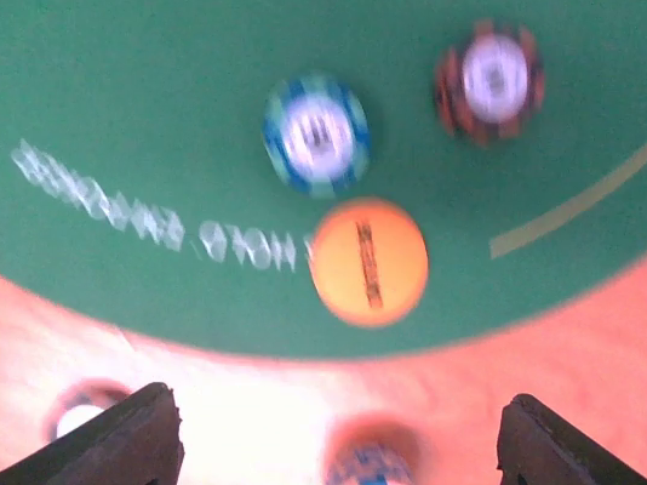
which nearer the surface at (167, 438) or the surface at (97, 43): the surface at (167, 438)
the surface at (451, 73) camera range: 18.6 cm
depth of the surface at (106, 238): 20.1 cm
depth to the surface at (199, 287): 20.3 cm
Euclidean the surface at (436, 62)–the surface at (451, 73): 1.2 cm
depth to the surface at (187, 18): 19.4 cm
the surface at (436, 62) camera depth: 19.5 cm
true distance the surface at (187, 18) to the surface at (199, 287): 11.0 cm
